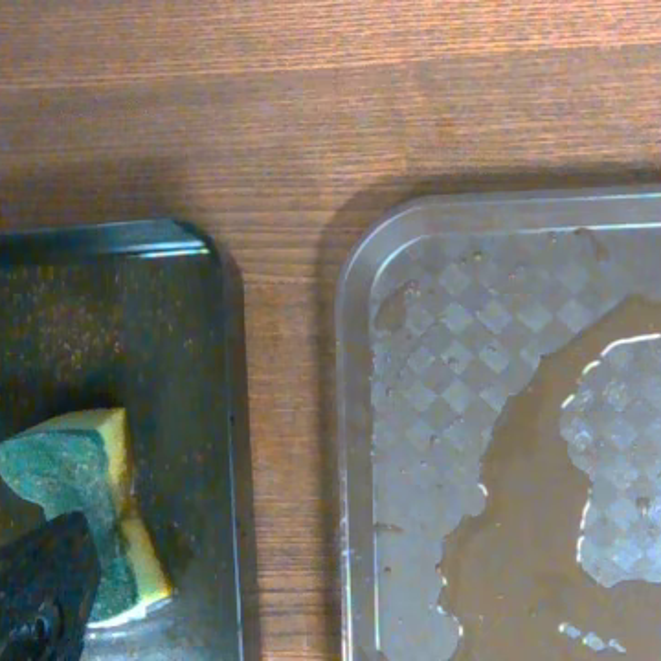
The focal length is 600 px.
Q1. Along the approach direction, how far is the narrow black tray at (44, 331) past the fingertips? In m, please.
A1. about 0.198 metres

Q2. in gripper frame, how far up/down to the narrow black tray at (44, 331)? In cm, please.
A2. 5.9 centimetres down

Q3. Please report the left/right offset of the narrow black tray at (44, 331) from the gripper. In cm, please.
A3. 17.6 centimetres left

